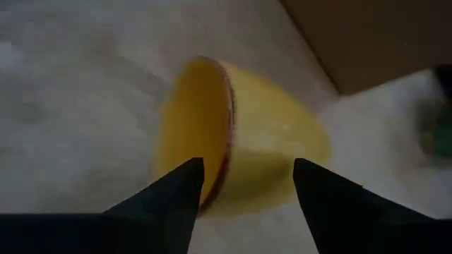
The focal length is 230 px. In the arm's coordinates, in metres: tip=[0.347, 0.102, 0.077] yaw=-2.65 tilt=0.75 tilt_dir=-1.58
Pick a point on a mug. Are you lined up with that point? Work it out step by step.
Mug: pixel (261, 147)
Going straight down, the gripper lands at: (248, 166)
Gap right in the image ≈ -0.001 m
Gap up in the image ≈ 0.007 m
Image right, in the arm's axes = (cos(yaw), sin(yaw)) = (cos(-2.65), sin(-2.65)) = (-0.882, -0.472)
Image up, in the arm's axes = (-sin(yaw), cos(yaw)) = (0.472, -0.882)
Move = gap right * image right + gap up * image up = -0.001 * (-0.882, -0.472) + 0.007 * (0.472, -0.882) = (0.004, -0.006) m
Goal = tip + move = (0.347, 0.102) + (0.004, -0.006) = (0.351, 0.096) m
Distance to move = sqrt(0.004^2 + (-0.006)^2) = 0.007 m
Lined up (within 0.02 m)? 0.007 < 0.02, so yes
